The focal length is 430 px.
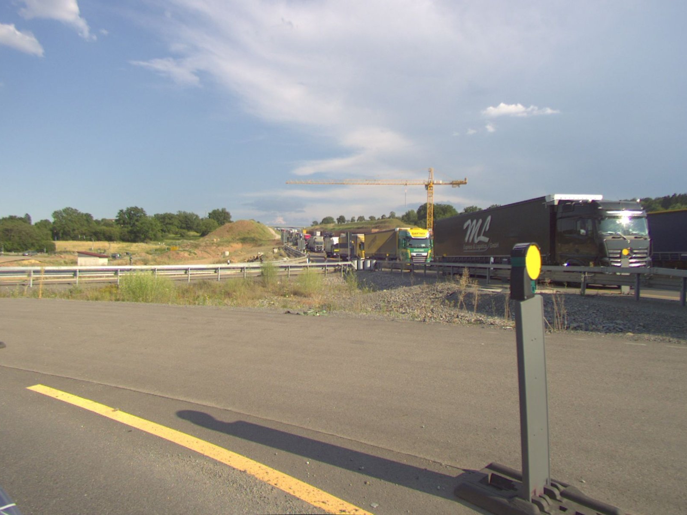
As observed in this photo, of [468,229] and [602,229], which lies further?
[468,229]

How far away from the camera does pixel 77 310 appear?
1055 cm

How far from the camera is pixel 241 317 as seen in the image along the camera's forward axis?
9.42m

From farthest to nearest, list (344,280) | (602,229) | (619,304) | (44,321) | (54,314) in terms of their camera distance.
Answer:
(344,280) → (602,229) → (619,304) → (54,314) → (44,321)

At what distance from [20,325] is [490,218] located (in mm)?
23188

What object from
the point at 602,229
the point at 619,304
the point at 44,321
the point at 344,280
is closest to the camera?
the point at 44,321

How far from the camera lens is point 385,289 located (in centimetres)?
2464

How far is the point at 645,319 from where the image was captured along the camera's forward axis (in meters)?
9.52

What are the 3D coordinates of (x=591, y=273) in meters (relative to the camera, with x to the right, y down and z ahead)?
(7.91, 0.49, 14.37)

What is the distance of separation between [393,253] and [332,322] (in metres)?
35.7

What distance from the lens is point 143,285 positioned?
1571 cm

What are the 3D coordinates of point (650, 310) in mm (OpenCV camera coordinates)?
(6797, 1134, 10069)

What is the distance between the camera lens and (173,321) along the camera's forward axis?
9.11 m

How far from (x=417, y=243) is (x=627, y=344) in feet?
113

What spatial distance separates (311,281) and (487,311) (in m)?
11.5

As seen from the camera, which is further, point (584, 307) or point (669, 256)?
point (669, 256)

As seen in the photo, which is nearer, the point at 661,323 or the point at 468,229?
the point at 661,323

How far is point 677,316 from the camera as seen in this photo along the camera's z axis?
927cm

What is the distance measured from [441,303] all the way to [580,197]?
976 centimetres

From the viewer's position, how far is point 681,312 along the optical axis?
961cm

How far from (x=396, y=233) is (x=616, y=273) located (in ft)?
98.0

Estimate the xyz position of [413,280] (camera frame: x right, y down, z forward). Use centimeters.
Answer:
(397, 127, 2492)

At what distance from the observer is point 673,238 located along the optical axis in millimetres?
25909
